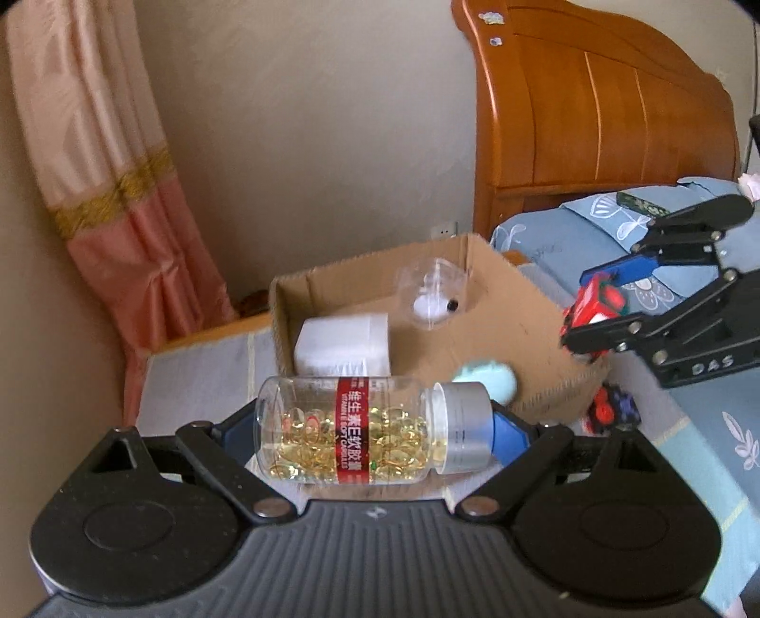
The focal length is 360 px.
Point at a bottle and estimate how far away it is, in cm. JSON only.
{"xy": [323, 430], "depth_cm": 11.7}
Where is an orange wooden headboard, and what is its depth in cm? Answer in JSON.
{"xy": [589, 101], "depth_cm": 69.9}
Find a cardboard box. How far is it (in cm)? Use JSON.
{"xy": [508, 323], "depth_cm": 38.0}
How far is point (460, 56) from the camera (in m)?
0.71
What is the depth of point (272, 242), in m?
0.91
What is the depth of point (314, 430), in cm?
11.8
